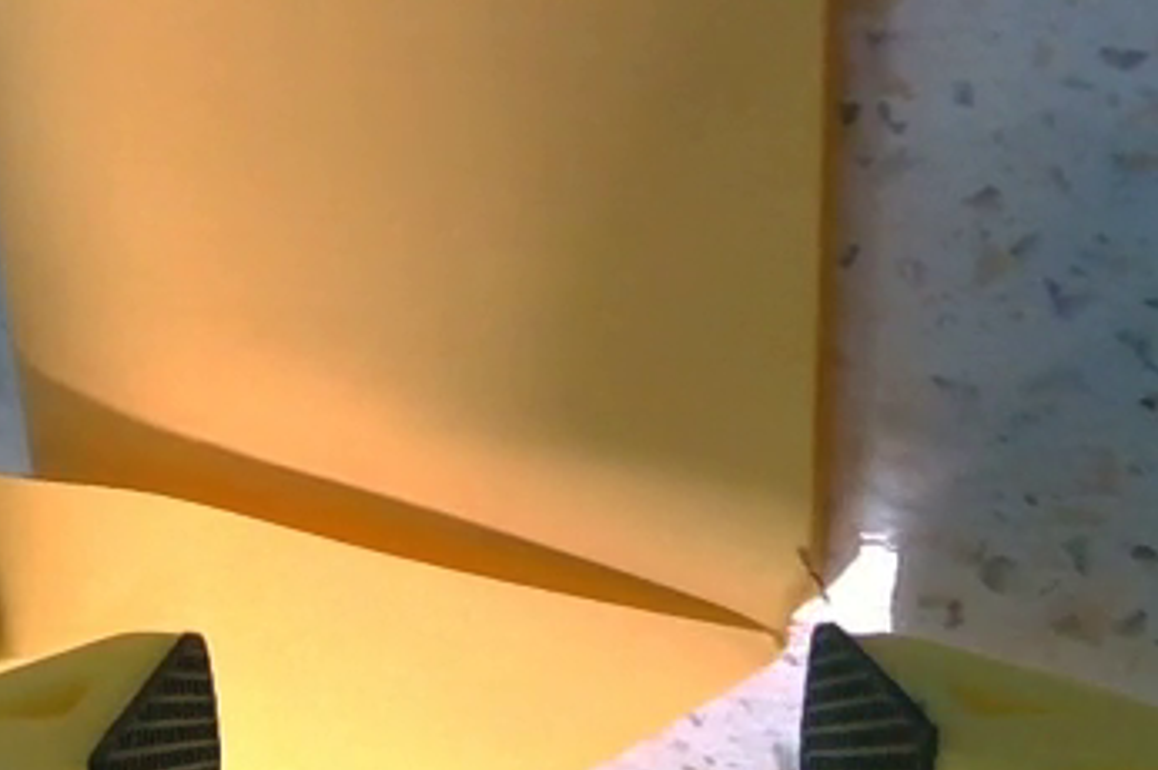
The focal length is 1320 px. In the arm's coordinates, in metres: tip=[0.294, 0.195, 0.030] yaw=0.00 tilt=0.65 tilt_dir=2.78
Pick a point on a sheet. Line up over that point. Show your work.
Sheet: pixel (389, 1)
Spot straight below the gripper: (652, 577)
Gap right in the image ≈ -0.026 m
Gap up in the image ≈ 0.047 m
Image right, in the arm's axes = (cos(yaw), sin(yaw)) = (cos(0.00), sin(0.00)) = (1.000, 0.000)
Image up, in the arm's axes = (-sin(yaw), cos(yaw)) = (0.000, 1.000)
Move = gap right × image right + gap up × image up = -0.026 × (1.000, 0.000) + 0.047 × (0.000, 1.000) = (-0.026, 0.047) m
Goal = tip + move = (0.294, 0.195) + (-0.026, 0.047) = (0.268, 0.242) m
Distance to move = √((-0.026)² + 0.047²) = 0.054 m
Lined up to begin with (within 0.02 m)? 0.054 ≥ 0.02, so no
